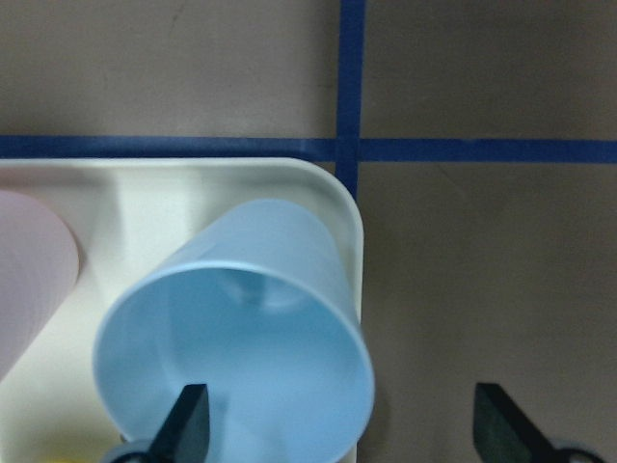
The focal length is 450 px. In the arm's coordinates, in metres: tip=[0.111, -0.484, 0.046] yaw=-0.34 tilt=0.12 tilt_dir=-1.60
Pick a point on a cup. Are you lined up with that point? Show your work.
Cup: at (245, 313)
Going straight down, the gripper lands at: (345, 393)
Gap right in the image ≈ -0.040 m
Gap up in the image ≈ 0.016 m
Image right, in the arm's axes = (cos(yaw), sin(yaw)) = (cos(-0.34), sin(-0.34)) = (0.943, -0.333)
Image up, in the arm's axes = (-sin(yaw), cos(yaw)) = (0.333, 0.943)
Move = gap right × image right + gap up × image up = -0.040 × (0.943, -0.333) + 0.016 × (0.333, 0.943) = (-0.032, 0.028) m
New position = tip + move = (0.111, -0.484) + (-0.032, 0.028) = (0.079, -0.456) m
Length of the move = √((-0.032)² + 0.028²) = 0.043 m
Lined up (within 0.02 m)? 0.043 ≥ 0.02, so no
